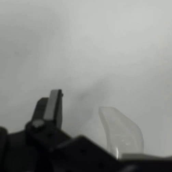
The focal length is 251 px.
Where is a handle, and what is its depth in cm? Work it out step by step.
Location: (125, 135)
Opposite edges: (105, 134), (138, 126)
Span in the image = √((138 − 105)² + (134 − 126)²) = 34 px
True span ≈ 3.8 cm
Depth = focal length × true span ÷ span in the image = 251 × 3.8 ÷ 34 = 28.1 cm
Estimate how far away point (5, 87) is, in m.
0.260
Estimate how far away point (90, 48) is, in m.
0.274
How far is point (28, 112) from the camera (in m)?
0.262
